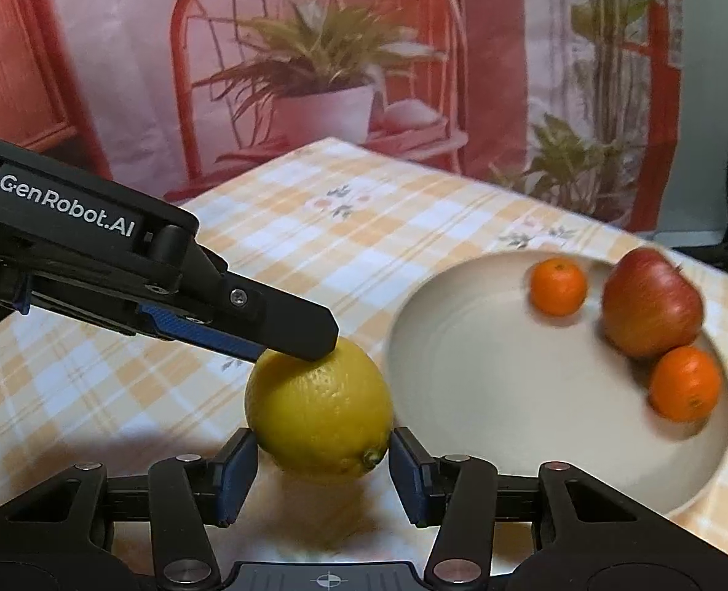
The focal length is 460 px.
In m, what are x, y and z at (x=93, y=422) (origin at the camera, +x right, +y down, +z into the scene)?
(-0.167, 0.077, 0.241)

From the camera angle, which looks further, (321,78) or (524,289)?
(321,78)

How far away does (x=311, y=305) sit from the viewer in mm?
142

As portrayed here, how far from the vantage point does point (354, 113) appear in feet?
2.031

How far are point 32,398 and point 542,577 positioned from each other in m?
0.337

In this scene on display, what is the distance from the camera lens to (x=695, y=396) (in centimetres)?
18.0

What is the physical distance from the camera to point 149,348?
0.291 metres

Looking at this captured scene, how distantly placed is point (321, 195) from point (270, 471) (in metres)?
0.306

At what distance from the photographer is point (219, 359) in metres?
0.278

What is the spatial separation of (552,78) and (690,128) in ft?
2.434

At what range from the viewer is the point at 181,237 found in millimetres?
98

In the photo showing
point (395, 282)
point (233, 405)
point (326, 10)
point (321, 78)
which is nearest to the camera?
point (233, 405)

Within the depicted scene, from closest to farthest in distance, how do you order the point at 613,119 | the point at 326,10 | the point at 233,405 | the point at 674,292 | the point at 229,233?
the point at 674,292, the point at 233,405, the point at 229,233, the point at 326,10, the point at 613,119

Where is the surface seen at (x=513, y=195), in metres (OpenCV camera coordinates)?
(0.149, -0.100, 0.433)

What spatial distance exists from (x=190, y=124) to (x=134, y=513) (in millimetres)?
601

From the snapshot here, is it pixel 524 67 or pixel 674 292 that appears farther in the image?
pixel 524 67

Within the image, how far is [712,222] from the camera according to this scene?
1200mm

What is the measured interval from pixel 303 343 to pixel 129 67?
561 mm

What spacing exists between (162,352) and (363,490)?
170 mm

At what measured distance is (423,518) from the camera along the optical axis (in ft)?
0.312

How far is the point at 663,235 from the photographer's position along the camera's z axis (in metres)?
1.202

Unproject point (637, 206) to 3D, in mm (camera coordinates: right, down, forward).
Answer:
(581, -197, 835)

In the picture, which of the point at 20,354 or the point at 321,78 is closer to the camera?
the point at 20,354
